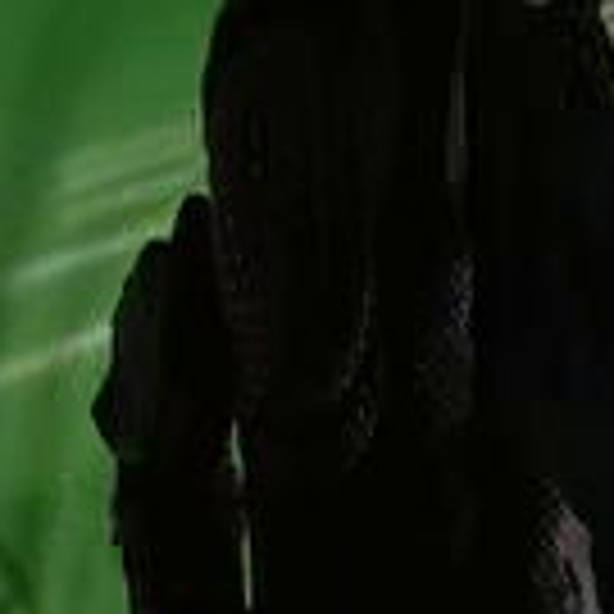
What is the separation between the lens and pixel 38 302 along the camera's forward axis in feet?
3.87

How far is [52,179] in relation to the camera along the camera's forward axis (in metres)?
1.16

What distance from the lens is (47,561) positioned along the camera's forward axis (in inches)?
49.79

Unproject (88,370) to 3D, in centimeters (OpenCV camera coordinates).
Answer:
(-50.4, 8.4, 123.3)

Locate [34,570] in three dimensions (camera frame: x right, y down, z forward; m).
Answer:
(-0.644, 0.353, 1.259)

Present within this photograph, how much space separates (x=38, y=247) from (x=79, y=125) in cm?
17.6

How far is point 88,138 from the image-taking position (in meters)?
1.17

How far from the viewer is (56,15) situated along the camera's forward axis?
1.11 meters

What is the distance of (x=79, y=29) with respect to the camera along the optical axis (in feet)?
3.71

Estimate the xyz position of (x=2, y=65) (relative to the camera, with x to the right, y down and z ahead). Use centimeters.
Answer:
(-61.9, -27.7, 109.8)

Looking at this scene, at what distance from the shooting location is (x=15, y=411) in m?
1.19

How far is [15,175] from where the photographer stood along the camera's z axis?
1.13m

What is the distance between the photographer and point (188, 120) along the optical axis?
1223 mm
